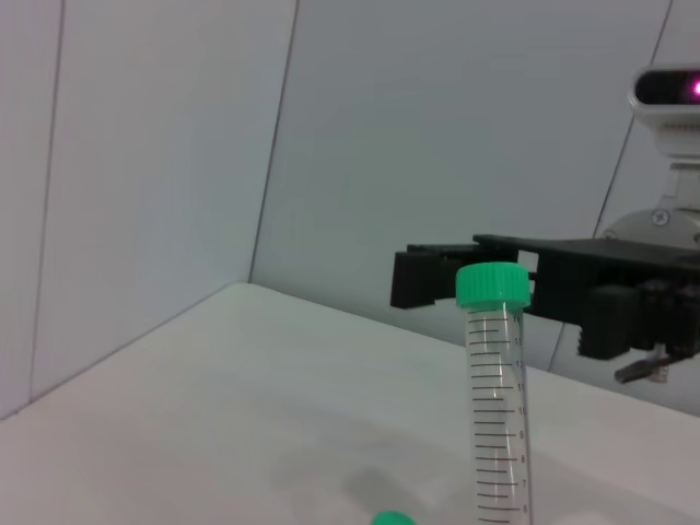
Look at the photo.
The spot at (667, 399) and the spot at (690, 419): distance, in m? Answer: Best guess: 0.034 m.
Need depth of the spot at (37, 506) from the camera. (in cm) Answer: The camera is 40.3 cm from the spot at (37, 506).
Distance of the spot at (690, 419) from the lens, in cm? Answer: The spot at (690, 419) sits about 74.5 cm away.
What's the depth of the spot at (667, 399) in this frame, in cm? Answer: Maybe 77.2 cm.
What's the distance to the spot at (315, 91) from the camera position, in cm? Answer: Around 77.9 cm.
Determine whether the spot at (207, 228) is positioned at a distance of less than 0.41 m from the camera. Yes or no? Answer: no
